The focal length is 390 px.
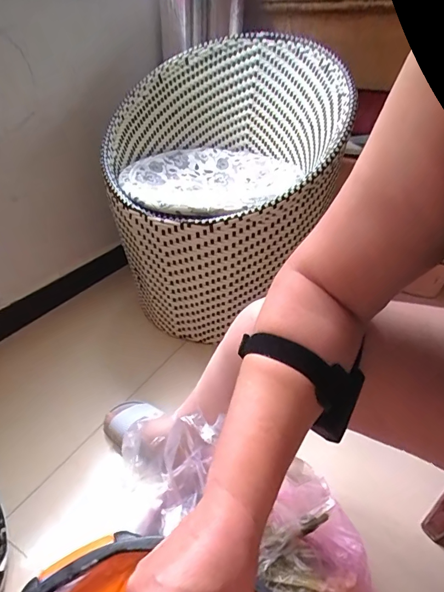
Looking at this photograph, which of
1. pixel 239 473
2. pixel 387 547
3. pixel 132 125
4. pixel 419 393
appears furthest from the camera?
pixel 132 125

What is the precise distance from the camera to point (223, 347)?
50.6cm

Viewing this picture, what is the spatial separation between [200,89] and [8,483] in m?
1.15

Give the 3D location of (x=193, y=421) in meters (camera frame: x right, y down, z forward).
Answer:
(-0.037, 0.164, 0.503)

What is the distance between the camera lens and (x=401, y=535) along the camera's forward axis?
2.169 feet

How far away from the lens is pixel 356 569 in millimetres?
522

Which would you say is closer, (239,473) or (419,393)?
(239,473)

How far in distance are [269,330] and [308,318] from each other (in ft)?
0.11

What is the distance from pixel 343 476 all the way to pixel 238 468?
515 mm

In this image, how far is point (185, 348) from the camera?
1024 millimetres

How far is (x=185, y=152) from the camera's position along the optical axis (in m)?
1.13

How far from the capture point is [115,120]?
3.317 ft

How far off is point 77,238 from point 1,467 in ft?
2.75

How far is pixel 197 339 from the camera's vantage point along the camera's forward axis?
1.04m

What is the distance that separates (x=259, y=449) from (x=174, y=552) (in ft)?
0.28

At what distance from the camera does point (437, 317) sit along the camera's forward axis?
0.39m

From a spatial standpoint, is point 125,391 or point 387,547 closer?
point 387,547

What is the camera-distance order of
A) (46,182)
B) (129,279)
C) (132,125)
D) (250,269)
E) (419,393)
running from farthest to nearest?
(129,279) > (46,182) > (132,125) > (250,269) > (419,393)

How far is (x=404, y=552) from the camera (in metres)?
0.65

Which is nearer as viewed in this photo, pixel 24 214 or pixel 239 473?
pixel 239 473

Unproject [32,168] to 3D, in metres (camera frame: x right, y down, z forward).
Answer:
(-0.521, -0.350, 1.056)

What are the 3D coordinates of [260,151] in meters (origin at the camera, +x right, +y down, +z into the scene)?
(0.111, -0.420, 1.119)

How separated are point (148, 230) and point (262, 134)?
0.50 metres
